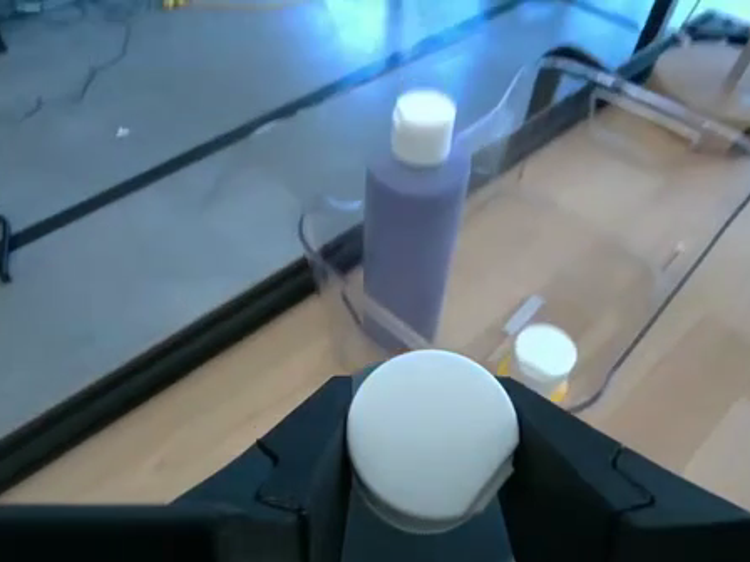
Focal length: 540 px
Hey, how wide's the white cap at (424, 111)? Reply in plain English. The white cap at (424, 111) has a width of 1.1 inches.
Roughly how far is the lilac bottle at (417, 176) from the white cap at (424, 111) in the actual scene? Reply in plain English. The straight-line distance between the lilac bottle at (417, 176) and the white cap at (424, 111) is 1.1 inches.
